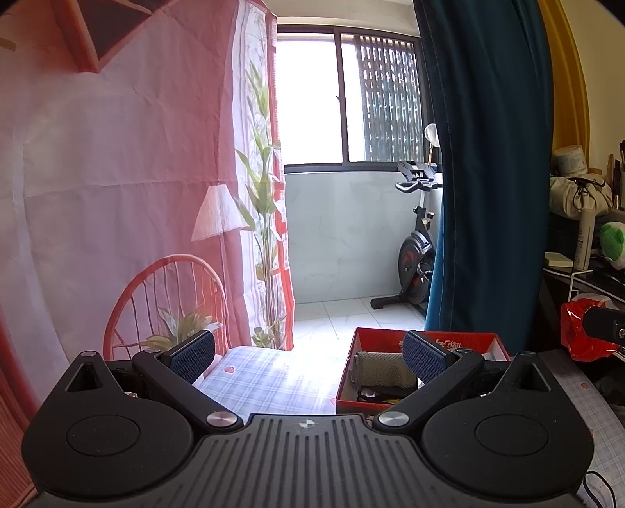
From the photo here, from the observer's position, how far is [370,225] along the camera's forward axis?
2.215 meters

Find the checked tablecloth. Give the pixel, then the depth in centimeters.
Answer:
(269, 379), 62.9 centimeters

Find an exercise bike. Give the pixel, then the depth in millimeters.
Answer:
(418, 242), 1828 millimeters

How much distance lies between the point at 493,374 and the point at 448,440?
4.5cm

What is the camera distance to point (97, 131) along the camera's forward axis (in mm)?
321

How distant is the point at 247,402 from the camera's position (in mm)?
551

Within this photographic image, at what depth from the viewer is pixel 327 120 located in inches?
82.21

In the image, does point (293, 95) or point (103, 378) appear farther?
point (293, 95)

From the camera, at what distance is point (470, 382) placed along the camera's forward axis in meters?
0.077

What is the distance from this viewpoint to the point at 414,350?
121 mm

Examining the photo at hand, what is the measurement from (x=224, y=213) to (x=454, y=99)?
620mm

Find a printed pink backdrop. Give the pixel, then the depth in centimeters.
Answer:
[116, 176], 37.6 centimeters

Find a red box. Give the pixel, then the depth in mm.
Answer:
[465,340], 528 mm

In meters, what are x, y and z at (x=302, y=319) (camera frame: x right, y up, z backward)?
(-0.037, -0.394, -2.074)

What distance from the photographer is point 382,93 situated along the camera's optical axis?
210.2 cm

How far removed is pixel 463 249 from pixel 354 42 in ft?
7.515

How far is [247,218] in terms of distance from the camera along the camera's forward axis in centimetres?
84.9

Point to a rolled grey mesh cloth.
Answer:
[381,370]

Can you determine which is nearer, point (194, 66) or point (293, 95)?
point (194, 66)

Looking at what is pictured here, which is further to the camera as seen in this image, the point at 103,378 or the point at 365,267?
the point at 365,267

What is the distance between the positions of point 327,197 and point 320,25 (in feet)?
4.958

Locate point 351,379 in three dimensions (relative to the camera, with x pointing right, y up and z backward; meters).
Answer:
(0.072, -0.191, -0.453)
